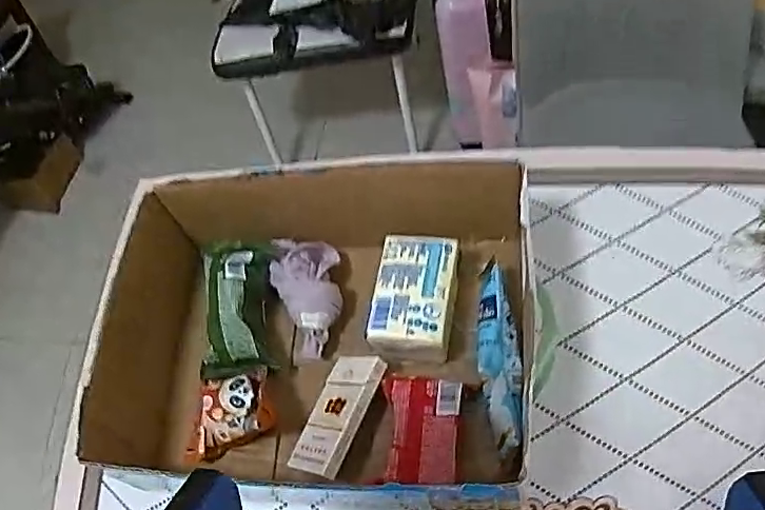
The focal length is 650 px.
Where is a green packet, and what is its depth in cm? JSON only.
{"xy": [235, 306], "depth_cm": 51.2}
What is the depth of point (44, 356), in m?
1.41
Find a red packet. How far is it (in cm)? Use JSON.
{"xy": [425, 443], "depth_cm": 46.6}
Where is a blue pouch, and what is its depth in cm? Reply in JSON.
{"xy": [502, 358], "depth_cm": 50.1}
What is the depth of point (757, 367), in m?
0.51
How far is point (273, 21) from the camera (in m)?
1.22
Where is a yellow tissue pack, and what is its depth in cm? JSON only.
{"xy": [417, 295], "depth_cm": 50.8}
